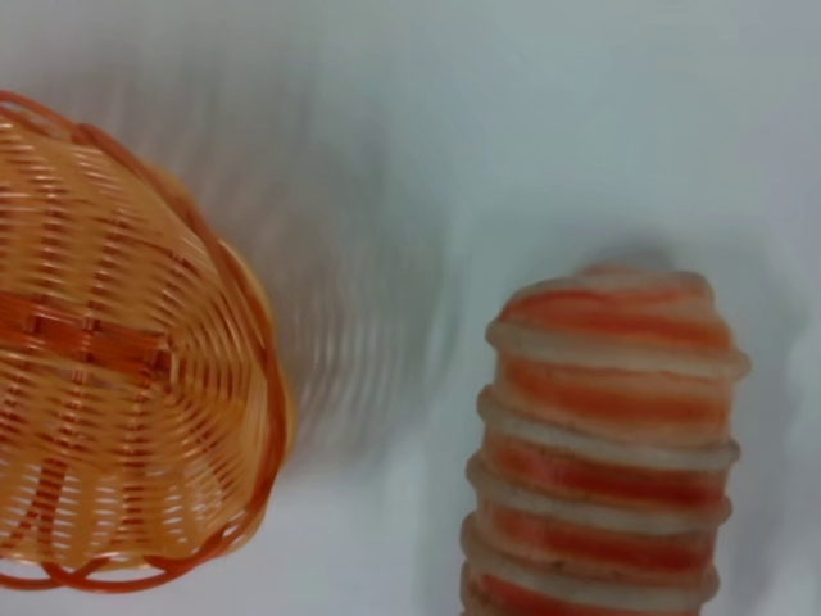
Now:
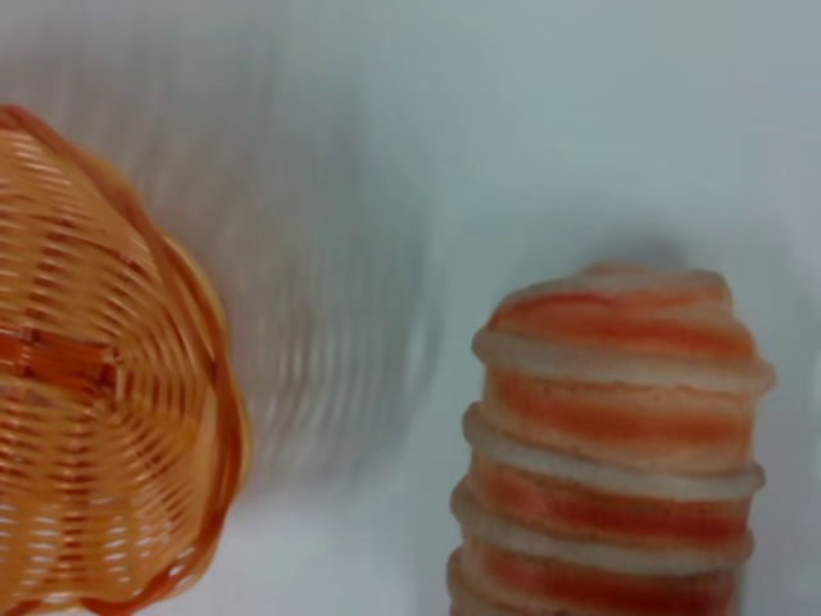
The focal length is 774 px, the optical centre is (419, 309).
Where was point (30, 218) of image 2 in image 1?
[92, 221]
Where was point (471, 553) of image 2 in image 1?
[482, 513]
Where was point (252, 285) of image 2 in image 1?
[288, 280]
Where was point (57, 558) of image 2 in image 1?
[120, 523]
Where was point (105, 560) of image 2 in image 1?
[164, 523]
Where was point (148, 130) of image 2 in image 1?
[195, 141]
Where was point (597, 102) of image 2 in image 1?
[596, 119]
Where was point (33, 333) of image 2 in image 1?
[94, 322]
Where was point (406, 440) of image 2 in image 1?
[425, 419]
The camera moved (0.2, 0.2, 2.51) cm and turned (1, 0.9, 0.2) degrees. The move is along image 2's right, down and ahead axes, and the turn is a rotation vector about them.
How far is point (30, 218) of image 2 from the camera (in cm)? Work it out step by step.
Same point in image 1: (92, 221)
Lens distortion: small
With the camera's turn undone = (92, 221) rotated by (-1, -0.9, -0.2) degrees = (78, 235)
Disparity in x = 78 − 30 = 48 px
Pixels from centre = 78 − 419 = -341 px
Depth = (focal length × move right − pixels from centre × move ahead) ÷ disparity = (774 × 0.2 − (-341) × 2.51) ÷ 48 = (154.8 − (-855.91)) ÷ 48 = 1010.71 ÷ 48 = 21.1 cm
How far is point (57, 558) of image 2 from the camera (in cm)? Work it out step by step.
Same point in image 1: (120, 523)
Lens distortion: small
With the camera's turn undone = (120, 523) rotated by (-1, -0.9, -0.2) degrees = (105, 540)
Disparity in x = 105 − 57 = 48 px
Pixels from centre = 105 − 419 = -314 px
Depth = (focal length × move right − pixels from centre × move ahead) ÷ disparity = (774 × 0.2 − (-314) × 2.51) ÷ 48 = (154.8 − (-788.14)) ÷ 48 = 942.94 ÷ 48 = 19.6 cm
